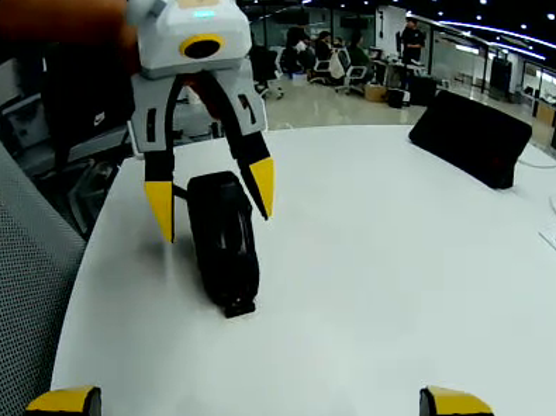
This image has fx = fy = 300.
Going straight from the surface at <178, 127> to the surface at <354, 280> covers 92.0 cm.
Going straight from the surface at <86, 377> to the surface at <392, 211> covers 35.0 cm.
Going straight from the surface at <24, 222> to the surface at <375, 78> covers 520.2 cm.
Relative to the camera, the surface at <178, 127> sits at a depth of 98.9 cm.
